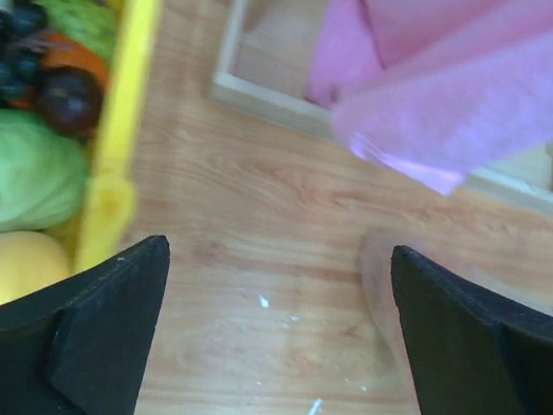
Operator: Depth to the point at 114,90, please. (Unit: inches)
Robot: 7.9 in.
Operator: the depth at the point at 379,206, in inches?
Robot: 20.8 in.
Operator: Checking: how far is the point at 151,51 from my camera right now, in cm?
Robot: 44.4 cm.
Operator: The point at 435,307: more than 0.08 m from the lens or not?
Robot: Yes.
